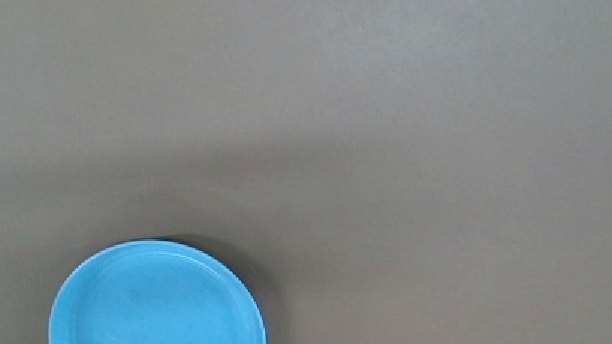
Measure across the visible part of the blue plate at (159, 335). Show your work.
Physical span ≈ 19.7 cm
Edges: (50, 339), (265, 339)
Span in pixels = 265 - 50 = 215 px
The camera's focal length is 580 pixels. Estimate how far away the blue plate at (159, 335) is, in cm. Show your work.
Distance = focal length * physical span / span in pixels = 580 * 19.7 / 215 = 53.1 cm
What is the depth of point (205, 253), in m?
0.51
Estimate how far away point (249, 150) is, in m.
0.51
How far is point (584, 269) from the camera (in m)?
0.54
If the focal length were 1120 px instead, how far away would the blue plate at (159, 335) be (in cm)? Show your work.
Distance = focal length * physical span / span in pixels = 1120 * 19.7 / 215 = 102.6 cm
